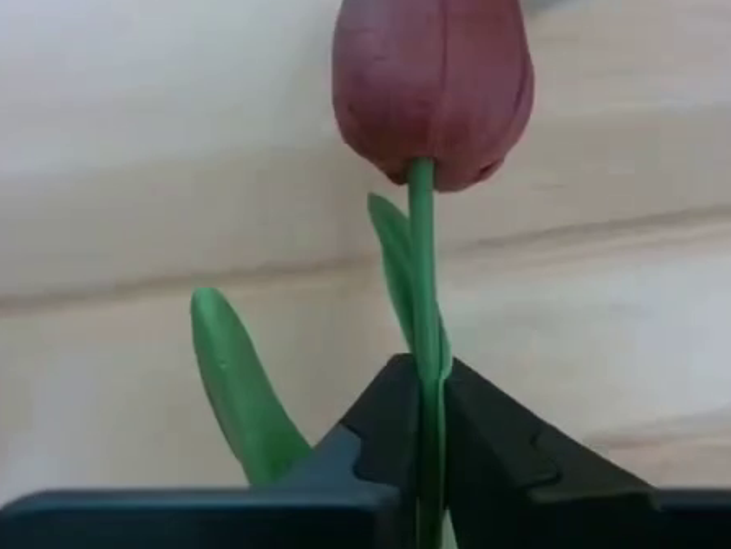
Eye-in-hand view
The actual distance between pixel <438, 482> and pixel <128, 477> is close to 0.093 m.
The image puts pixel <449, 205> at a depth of 0.162 m.
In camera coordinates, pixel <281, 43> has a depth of 0.152 m.
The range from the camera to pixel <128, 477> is 0.141 m.
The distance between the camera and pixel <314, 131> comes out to 0.153 m.
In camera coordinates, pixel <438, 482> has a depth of 0.090 m.
